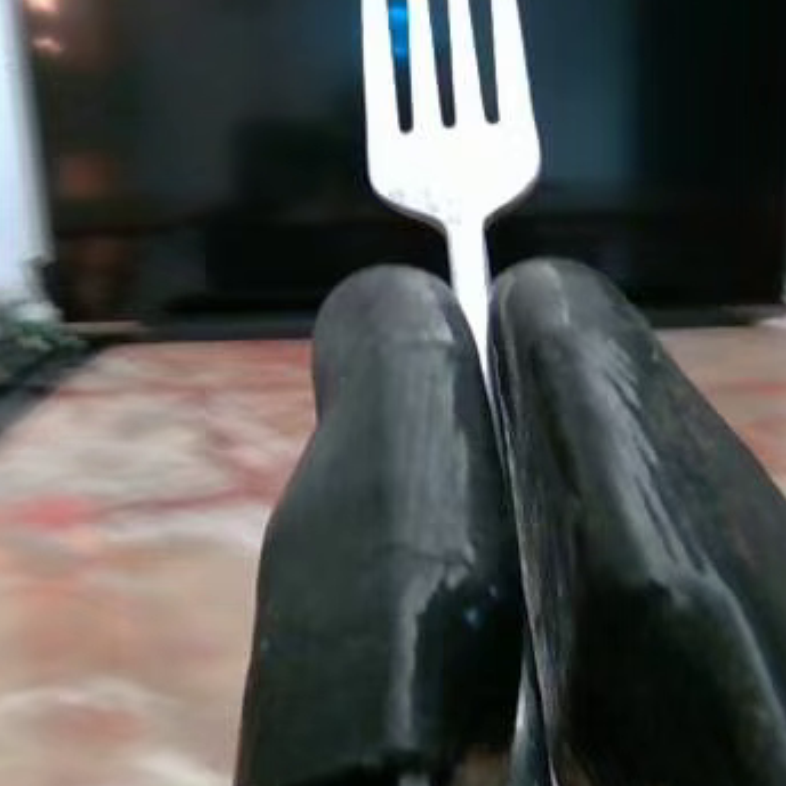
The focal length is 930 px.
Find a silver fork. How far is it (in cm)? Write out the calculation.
Position in the image: (455, 174)
Endpoints: (369, 140), (536, 132)
Size in pixels = sqrt((536 - 369)**2 + (140 - 132)**2) = 167 px
True size ~ 2.2 cm
Depth = focal length * true size / size in pixels = 930 * 2.2 / 167 = 12.3 cm
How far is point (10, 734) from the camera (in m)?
0.37
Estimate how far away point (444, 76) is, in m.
0.13
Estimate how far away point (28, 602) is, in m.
0.47
